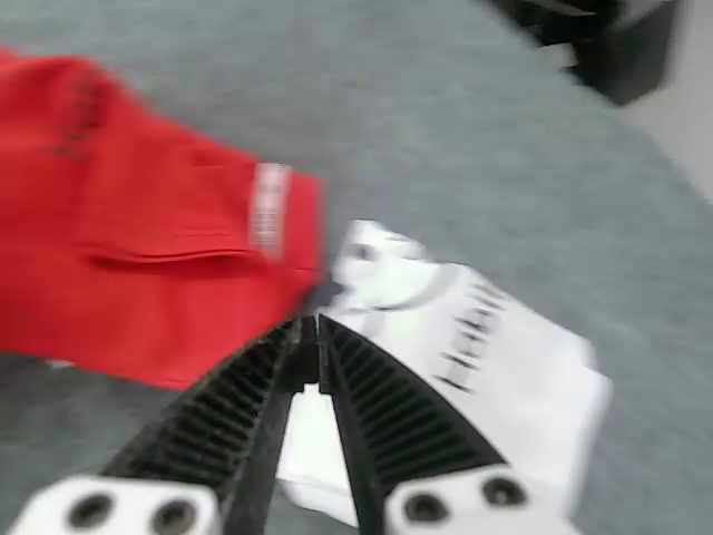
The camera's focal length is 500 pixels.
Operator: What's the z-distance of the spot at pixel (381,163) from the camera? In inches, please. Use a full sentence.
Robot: In camera coordinates, the spot at pixel (381,163) has a depth of 12.1 inches.
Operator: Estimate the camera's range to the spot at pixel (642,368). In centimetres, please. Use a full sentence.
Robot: The spot at pixel (642,368) is at a depth of 35.3 centimetres.
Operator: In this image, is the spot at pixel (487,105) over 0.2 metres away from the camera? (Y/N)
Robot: Y
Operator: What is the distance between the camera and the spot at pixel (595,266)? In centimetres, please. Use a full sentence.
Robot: In camera coordinates, the spot at pixel (595,266) has a depth of 35.4 centimetres.
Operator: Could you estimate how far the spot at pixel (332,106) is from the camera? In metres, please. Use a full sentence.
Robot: The distance from the camera to the spot at pixel (332,106) is 0.303 metres.
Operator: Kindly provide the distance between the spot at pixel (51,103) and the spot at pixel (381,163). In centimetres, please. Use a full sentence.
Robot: As the crow flies, the spot at pixel (51,103) to the spot at pixel (381,163) is 17.3 centimetres.
